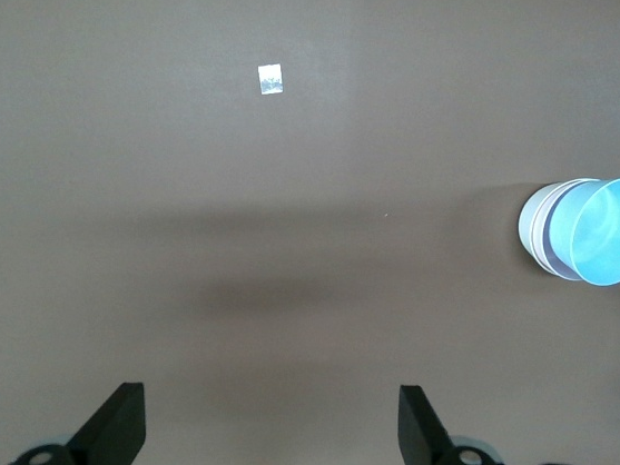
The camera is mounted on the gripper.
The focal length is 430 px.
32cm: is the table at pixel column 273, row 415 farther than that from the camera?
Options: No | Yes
Yes
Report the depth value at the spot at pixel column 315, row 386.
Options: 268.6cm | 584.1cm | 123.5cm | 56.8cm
56.8cm
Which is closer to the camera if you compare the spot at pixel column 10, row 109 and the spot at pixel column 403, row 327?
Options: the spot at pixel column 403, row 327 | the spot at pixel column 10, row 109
the spot at pixel column 10, row 109
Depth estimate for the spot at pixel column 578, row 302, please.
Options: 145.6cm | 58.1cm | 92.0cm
58.1cm
